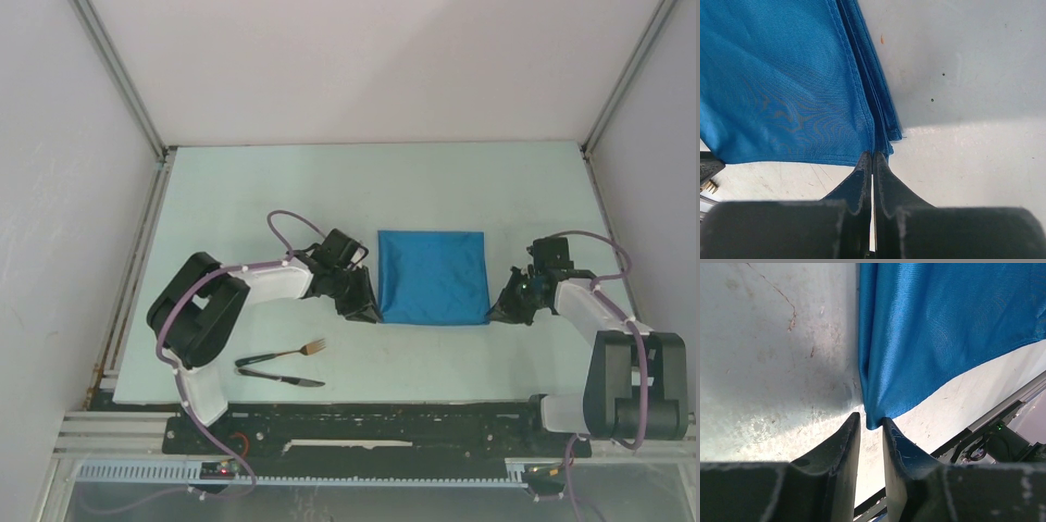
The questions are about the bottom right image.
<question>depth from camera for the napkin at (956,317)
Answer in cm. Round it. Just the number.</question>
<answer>16</answer>
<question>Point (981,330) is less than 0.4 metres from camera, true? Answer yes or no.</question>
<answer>yes</answer>
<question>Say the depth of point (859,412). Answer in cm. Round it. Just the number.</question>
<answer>15</answer>
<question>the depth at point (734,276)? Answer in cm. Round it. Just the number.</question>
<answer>8</answer>
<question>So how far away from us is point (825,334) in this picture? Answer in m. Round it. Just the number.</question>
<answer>0.11</answer>
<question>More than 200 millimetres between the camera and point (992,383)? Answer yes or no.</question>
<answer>yes</answer>
